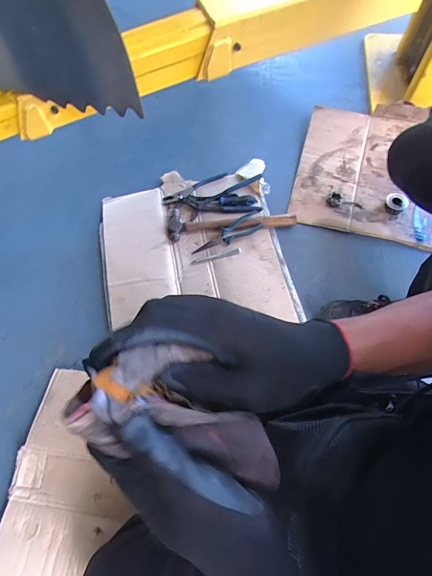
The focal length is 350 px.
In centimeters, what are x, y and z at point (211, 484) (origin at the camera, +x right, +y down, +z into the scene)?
(-0.2, 11.8, 21.2)

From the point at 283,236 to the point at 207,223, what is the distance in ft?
0.69

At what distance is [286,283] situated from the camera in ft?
2.91

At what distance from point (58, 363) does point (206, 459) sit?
0.72 m

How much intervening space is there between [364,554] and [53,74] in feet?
2.43

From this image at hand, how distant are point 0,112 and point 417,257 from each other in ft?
3.26

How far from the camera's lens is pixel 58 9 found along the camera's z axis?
18.70 inches

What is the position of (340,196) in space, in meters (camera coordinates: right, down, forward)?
(0.357, -0.262, 1.008)

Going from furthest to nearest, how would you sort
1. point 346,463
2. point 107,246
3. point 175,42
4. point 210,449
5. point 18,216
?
point 18,216, point 107,246, point 175,42, point 346,463, point 210,449

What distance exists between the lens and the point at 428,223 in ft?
3.19

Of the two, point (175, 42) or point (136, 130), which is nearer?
point (175, 42)

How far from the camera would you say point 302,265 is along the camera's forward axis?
3.004ft

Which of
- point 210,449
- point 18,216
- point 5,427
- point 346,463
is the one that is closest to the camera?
point 210,449

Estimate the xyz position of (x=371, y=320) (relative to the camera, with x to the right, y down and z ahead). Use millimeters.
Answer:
(136, 28, 309)

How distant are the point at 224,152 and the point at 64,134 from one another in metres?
0.51

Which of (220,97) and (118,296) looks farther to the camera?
(220,97)

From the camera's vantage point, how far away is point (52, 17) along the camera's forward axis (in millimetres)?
486

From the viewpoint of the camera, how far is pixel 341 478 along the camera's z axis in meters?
0.34

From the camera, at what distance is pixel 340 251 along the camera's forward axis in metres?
0.94

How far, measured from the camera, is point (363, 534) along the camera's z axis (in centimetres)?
31.7

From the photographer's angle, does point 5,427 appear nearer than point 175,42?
No

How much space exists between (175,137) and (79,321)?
2.174 ft

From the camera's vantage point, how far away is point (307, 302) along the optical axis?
2.856 ft
